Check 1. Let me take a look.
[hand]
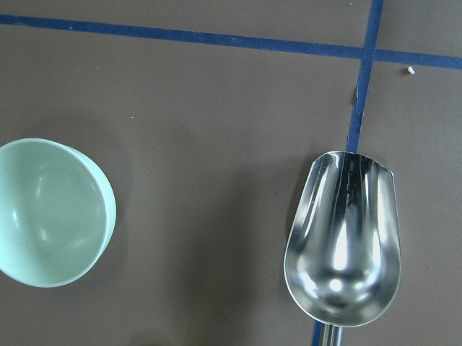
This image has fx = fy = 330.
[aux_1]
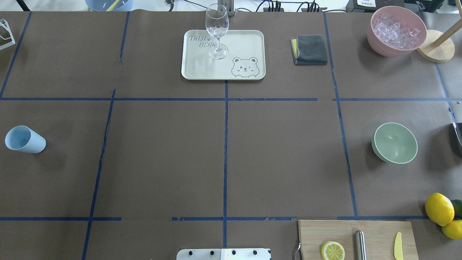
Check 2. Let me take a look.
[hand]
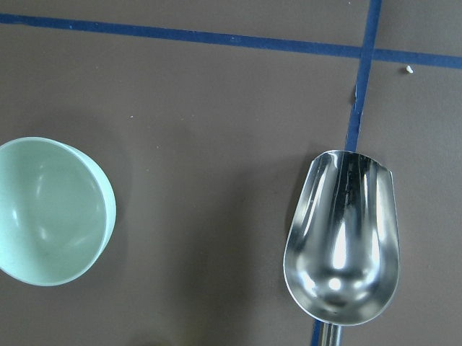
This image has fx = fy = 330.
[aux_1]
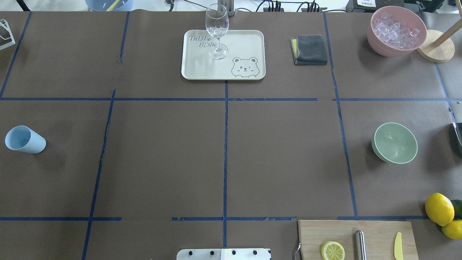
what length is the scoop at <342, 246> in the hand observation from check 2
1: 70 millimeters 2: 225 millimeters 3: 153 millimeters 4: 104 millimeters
3
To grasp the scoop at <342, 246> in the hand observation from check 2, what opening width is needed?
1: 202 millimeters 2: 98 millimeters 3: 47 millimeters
2
